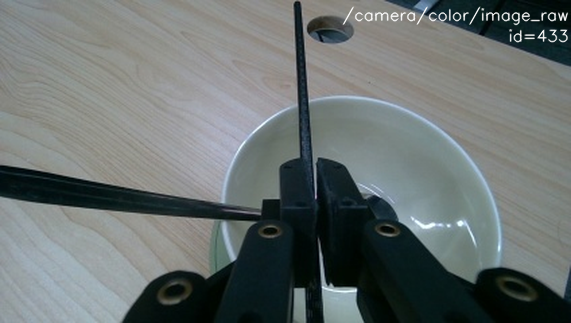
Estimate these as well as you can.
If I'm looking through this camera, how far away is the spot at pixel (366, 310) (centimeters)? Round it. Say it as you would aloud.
seven centimetres
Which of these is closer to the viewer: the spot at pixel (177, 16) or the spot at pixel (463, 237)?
the spot at pixel (463, 237)
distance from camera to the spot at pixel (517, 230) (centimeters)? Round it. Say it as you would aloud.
nineteen centimetres
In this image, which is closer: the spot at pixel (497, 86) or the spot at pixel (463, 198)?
the spot at pixel (463, 198)
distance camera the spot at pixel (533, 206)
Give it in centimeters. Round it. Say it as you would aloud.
twenty centimetres
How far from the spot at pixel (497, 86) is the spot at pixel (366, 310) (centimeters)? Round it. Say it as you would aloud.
twenty-eight centimetres
